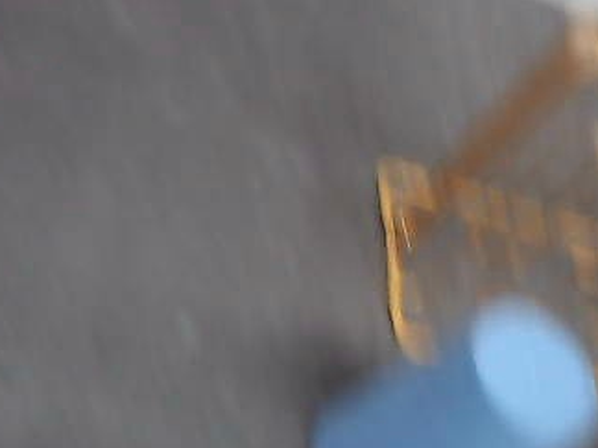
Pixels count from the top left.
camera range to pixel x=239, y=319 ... 41.0 centimetres
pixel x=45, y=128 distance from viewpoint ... 43.7 centimetres
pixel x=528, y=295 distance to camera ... 51.2 centimetres
